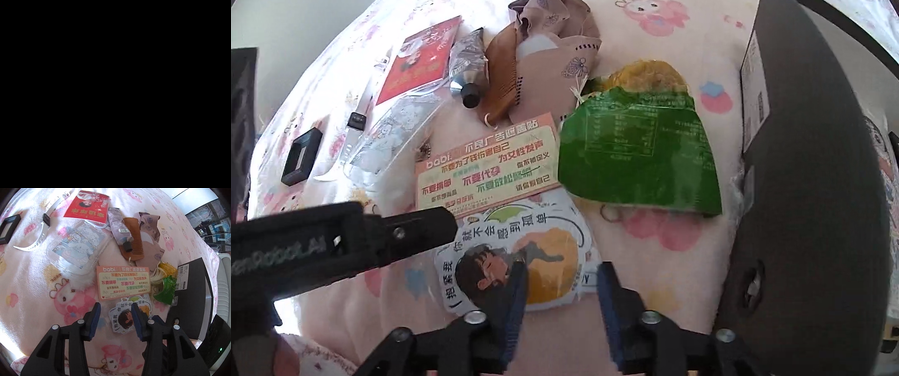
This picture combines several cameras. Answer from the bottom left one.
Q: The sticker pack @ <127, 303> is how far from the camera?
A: It's about 0.148 meters away.
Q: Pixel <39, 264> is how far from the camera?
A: It's about 0.094 meters away.
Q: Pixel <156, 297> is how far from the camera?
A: It's about 0.161 meters away.
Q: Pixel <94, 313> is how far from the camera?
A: It's about 0.091 meters away.
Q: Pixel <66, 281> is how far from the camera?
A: It's about 0.116 meters away.
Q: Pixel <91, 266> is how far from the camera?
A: It's about 0.117 meters away.
